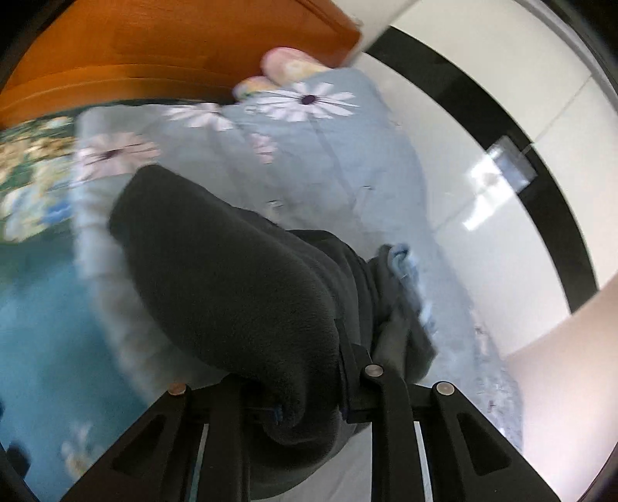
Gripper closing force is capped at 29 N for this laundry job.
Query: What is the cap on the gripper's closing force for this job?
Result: 29 N
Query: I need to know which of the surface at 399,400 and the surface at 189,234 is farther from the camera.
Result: Looking at the surface at 399,400 and the surface at 189,234, the one further back is the surface at 189,234.
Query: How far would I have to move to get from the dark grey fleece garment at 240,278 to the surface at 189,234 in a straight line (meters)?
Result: From the dark grey fleece garment at 240,278 to the surface at 189,234 it is 0.037 m.
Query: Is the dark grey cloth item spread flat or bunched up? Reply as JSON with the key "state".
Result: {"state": "bunched up"}
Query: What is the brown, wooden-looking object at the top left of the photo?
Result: A headboard
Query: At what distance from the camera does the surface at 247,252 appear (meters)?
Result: The surface at 247,252 appears at a camera distance of 0.102 m.
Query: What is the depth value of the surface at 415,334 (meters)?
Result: The range from the camera to the surface at 415,334 is 0.222 m.
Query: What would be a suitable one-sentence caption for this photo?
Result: A black gripper reaches over a dark grey piece of clothing on a bed with a floral sheet.
